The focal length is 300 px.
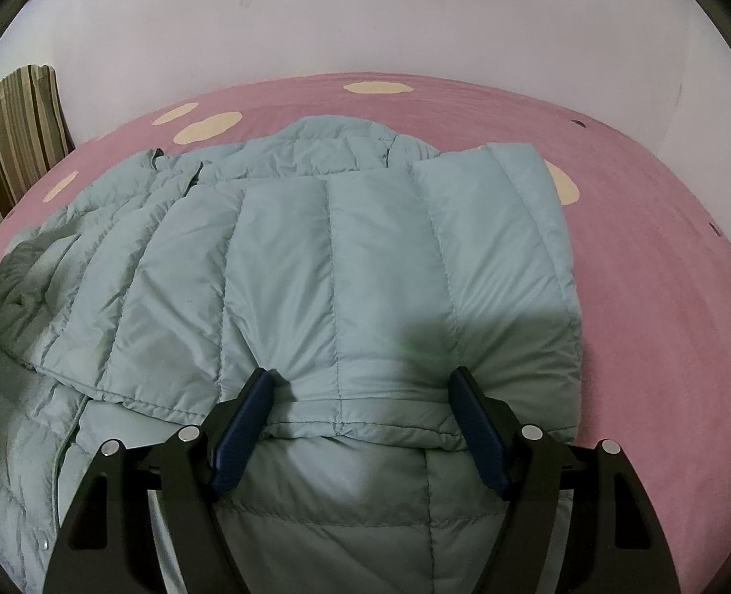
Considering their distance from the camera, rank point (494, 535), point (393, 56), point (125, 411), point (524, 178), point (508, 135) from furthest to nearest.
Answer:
1. point (393, 56)
2. point (508, 135)
3. point (524, 178)
4. point (125, 411)
5. point (494, 535)

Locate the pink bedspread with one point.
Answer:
(652,258)

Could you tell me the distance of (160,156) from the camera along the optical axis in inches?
9.79

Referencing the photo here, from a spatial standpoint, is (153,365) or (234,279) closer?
(153,365)

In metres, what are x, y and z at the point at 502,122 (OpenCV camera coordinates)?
(0.189, -0.242, 0.332)

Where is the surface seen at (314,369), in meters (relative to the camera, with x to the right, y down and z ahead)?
(-0.020, 0.027, 0.111)

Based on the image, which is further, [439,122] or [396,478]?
[439,122]

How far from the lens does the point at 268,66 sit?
49.4 centimetres

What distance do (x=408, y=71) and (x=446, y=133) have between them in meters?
0.360

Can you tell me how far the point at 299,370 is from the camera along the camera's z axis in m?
0.110

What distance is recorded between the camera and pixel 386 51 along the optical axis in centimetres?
46.3

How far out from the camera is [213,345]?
11.6cm

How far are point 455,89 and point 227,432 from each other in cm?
57.9

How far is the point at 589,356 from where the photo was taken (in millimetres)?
125

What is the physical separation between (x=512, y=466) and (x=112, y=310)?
19.3 centimetres

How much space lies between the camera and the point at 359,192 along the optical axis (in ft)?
0.536

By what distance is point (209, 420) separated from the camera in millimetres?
73

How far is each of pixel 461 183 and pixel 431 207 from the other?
25 mm
